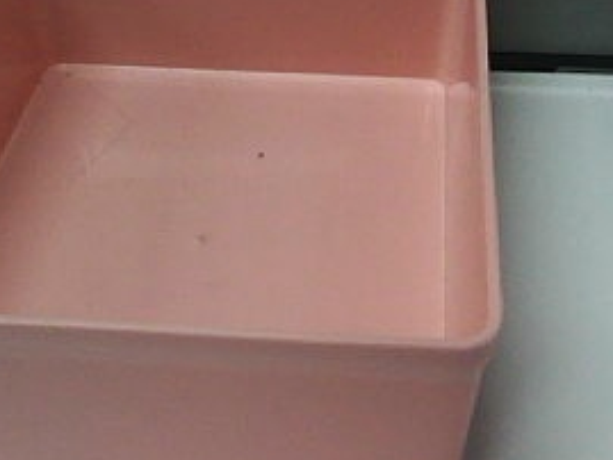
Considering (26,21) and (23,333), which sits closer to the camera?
(23,333)

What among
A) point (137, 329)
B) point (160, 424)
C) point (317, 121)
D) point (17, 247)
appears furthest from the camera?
point (317, 121)

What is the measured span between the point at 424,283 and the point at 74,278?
153mm

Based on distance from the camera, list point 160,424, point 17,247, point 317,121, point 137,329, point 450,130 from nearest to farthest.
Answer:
point 137,329 → point 160,424 → point 17,247 → point 450,130 → point 317,121

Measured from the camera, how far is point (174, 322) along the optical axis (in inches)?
18.52

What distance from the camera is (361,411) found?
34.0cm

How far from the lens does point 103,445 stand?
362 millimetres

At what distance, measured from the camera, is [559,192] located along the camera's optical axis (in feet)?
1.778

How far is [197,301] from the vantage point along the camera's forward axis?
48.0cm

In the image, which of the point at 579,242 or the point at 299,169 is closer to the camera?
the point at 579,242

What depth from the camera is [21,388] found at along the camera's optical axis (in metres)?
0.345

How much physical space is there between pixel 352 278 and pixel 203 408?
0.158 meters

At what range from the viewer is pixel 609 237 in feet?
1.687

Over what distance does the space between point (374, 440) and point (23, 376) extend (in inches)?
4.33

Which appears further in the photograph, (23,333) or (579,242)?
(579,242)

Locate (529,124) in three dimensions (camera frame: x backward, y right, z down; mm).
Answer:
(-587, 116, -55)

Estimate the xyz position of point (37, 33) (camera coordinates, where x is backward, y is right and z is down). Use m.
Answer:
(-0.610, -0.142, -0.104)

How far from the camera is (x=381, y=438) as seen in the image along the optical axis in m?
0.349

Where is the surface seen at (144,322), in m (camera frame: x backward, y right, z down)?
(-0.470, -0.068, 0.039)

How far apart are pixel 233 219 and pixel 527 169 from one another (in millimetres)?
149

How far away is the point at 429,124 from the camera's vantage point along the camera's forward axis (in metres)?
0.584

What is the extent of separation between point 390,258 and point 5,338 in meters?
0.215

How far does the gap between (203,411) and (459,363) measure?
0.082 metres
